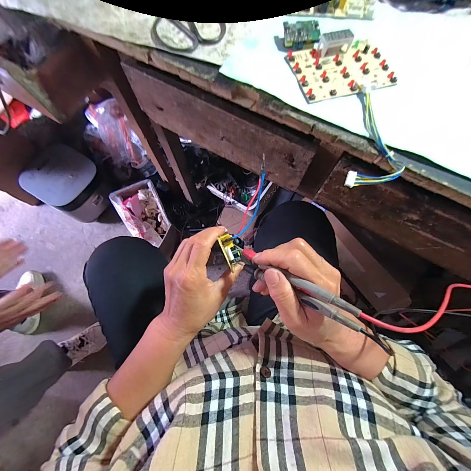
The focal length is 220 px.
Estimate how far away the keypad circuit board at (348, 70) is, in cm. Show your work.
Endpoints: (292, 73), (380, 53)
Real size ~ 11.8 cm
Size in the image = sqrt((380 - 292)**2 + (73 - 53)**2) = 90 px
Depth = focal length * real size / size in the image = 220 * 11.8 / 90 = 28.8 cm
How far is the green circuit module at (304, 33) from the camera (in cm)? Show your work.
Endpoints: (283, 35), (320, 35)
Real size ~ 5.0 cm
Size in the image = 320 - 283 = 37 px
Depth = focal length * real size / size in the image = 220 * 5.0 / 37 = 29.7 cm
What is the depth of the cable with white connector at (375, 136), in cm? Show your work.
Endpoints: (365, 90), (350, 188)
Real size ~ 11.6 cm
Size in the image = sqrt((365 - 350)**2 + (188 - 90)**2) = 99 px
Depth = focal length * real size / size in the image = 220 * 11.6 / 99 = 25.8 cm
